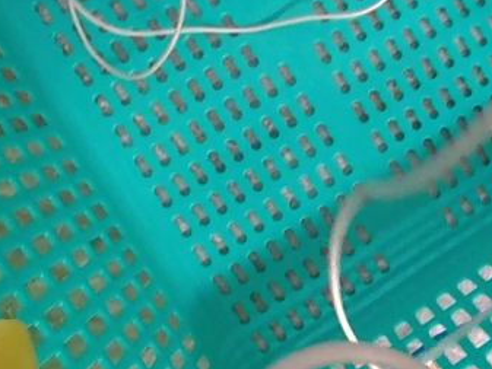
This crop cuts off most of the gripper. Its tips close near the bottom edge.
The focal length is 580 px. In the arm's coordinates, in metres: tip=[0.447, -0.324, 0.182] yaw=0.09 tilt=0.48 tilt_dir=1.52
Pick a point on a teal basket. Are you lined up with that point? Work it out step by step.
Teal basket: pixel (145, 220)
Where the gripper would land: (285, 230)
Gap right in the image ≈ -0.059 m
Gap up in the image ≈ 0.004 m
Image right, in the arm's axes = (cos(yaw), sin(yaw)) = (cos(0.09), sin(0.09)) = (0.996, 0.090)
Image up, in the arm's axes = (-sin(yaw), cos(yaw)) = (-0.090, 0.996)
Move = gap right × image right + gap up × image up = -0.059 × (0.996, 0.090) + 0.004 × (-0.090, 0.996) = (-0.059, -0.001) m
New position = tip + move = (0.447, -0.324) + (-0.059, -0.001) = (0.388, -0.325) m
Length of the move = √((-0.059)² + (-0.001)²) = 0.059 m
Lined up (within 0.02 m)? 0.059 ≥ 0.02, so no
